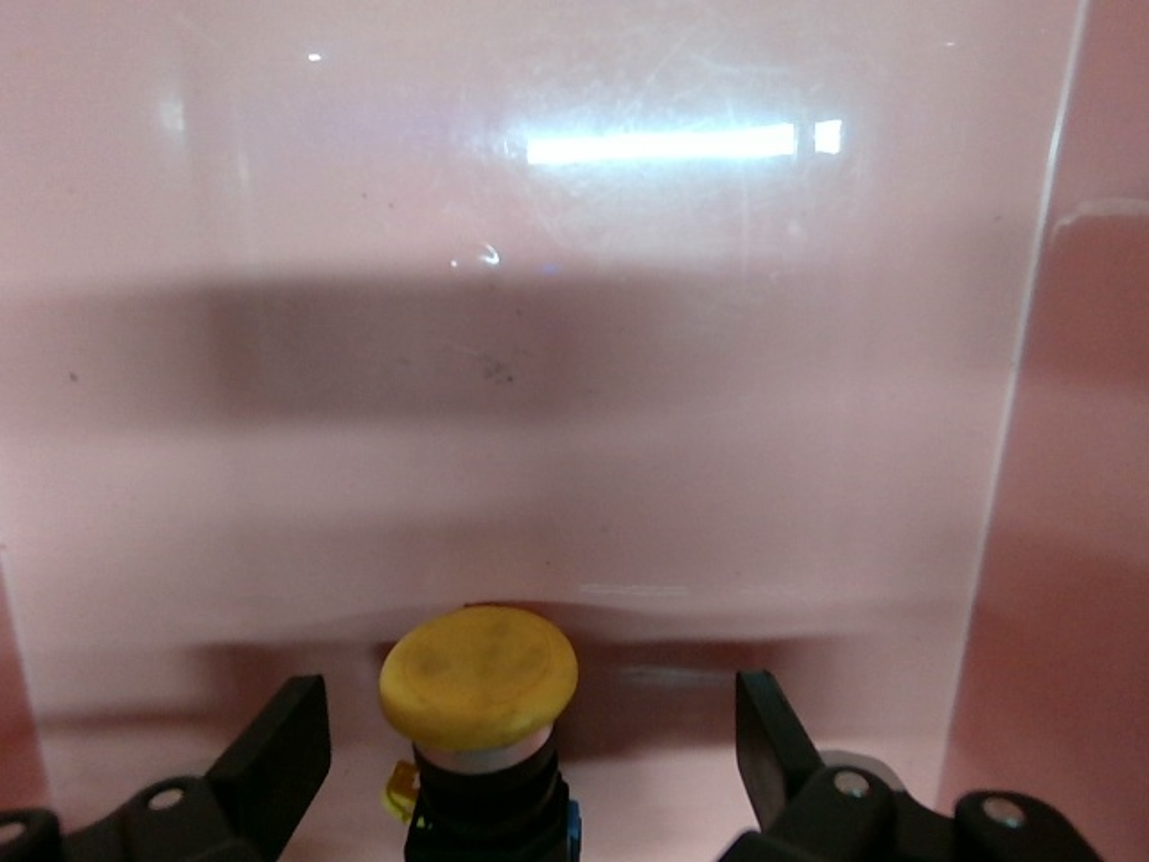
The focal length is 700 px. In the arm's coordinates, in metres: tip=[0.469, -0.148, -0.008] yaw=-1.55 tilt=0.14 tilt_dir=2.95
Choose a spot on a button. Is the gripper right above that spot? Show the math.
Button: at (478, 679)
Going straight down, the gripper lands at: (533, 686)
Error right in the picture ≈ -0.009 m
Error up in the picture ≈ 0.015 m
Picture right, in the arm's axes = (cos(yaw), sin(yaw)) = (cos(-1.55), sin(-1.55)) = (0.021, -1.000)
Picture up, in the arm's axes = (-sin(yaw), cos(yaw)) = (1.000, 0.021)
Move = error right * picture right + error up * picture up = -0.009 * (0.021, -1.000) + 0.015 * (1.000, 0.021) = (0.015, 0.009) m
Target = tip + move = (0.469, -0.148) + (0.015, 0.009) = (0.484, -0.139) m
Length of the move = sqrt(0.015^2 + 0.009^2) = 0.017 m
Lined up (within 0.02 m)? 0.017 < 0.02, so yes
